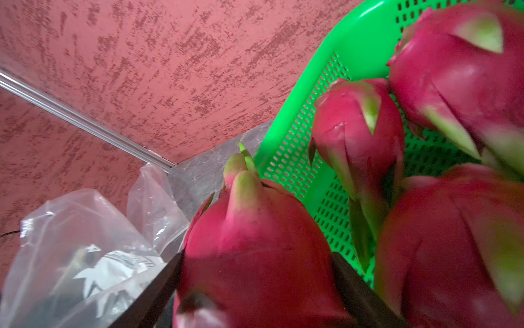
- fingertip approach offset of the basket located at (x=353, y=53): 216 millimeters
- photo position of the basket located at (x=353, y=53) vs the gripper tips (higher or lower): Higher
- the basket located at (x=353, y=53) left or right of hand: Right
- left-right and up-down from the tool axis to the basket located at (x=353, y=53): Right 124 millimeters, up 97 millimeters
